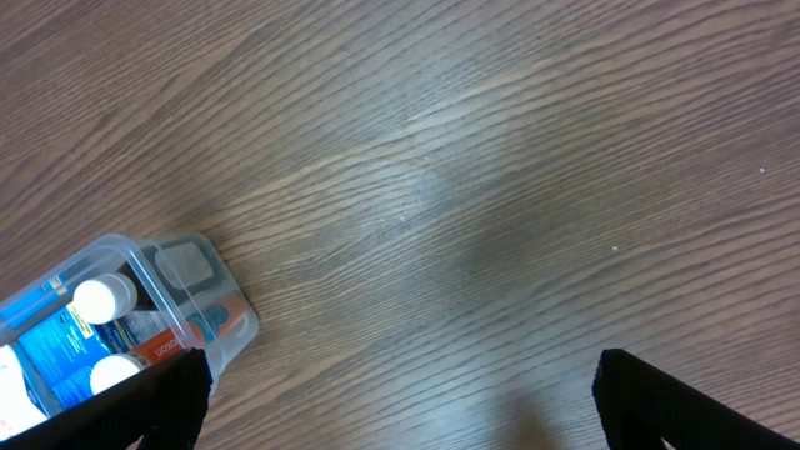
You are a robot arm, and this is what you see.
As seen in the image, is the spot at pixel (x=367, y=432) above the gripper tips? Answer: no
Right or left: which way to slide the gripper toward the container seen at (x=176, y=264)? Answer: left
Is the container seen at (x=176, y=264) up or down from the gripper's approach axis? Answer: down
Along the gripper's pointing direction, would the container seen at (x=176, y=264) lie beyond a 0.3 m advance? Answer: no
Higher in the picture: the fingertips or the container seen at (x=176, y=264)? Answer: the container seen at (x=176, y=264)
